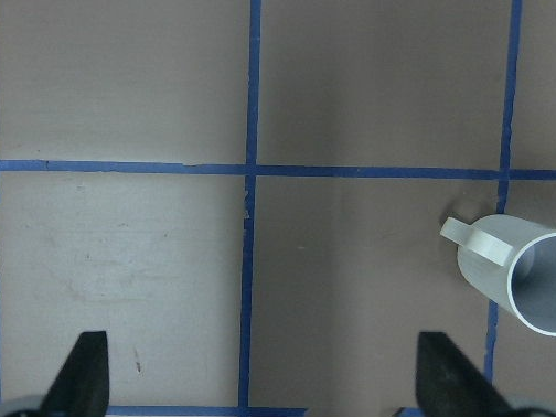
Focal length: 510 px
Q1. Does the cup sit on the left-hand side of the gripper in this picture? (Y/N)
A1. N

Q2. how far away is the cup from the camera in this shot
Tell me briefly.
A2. Looks like 0.395 meters.

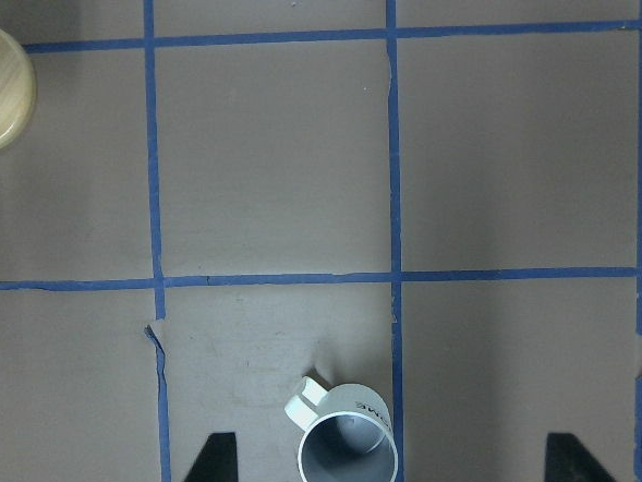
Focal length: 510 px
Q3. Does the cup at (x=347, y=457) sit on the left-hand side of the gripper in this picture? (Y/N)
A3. Y

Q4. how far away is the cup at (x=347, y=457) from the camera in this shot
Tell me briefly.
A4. Looks like 0.512 meters.

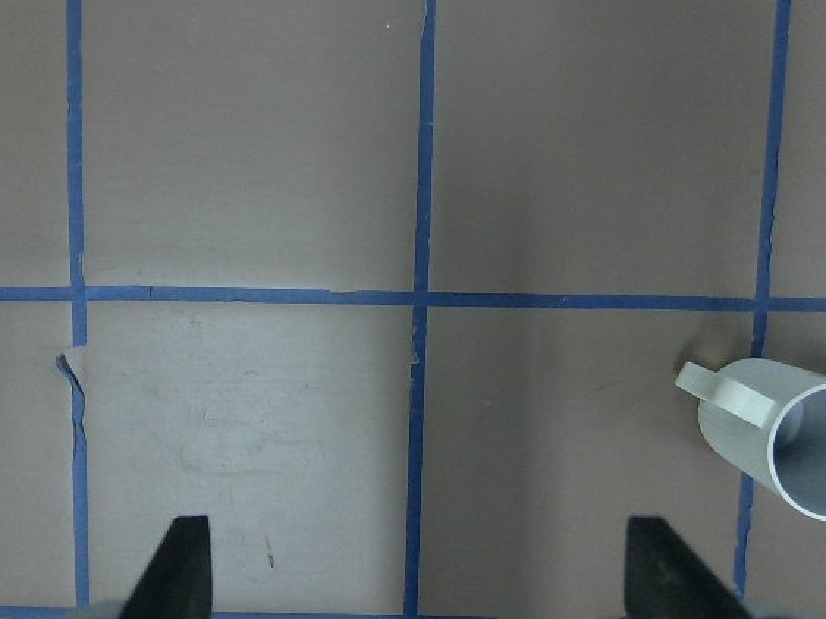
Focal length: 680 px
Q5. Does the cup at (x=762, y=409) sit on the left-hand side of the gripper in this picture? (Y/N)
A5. N

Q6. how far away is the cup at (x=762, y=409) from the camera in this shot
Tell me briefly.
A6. Looks like 0.400 meters.

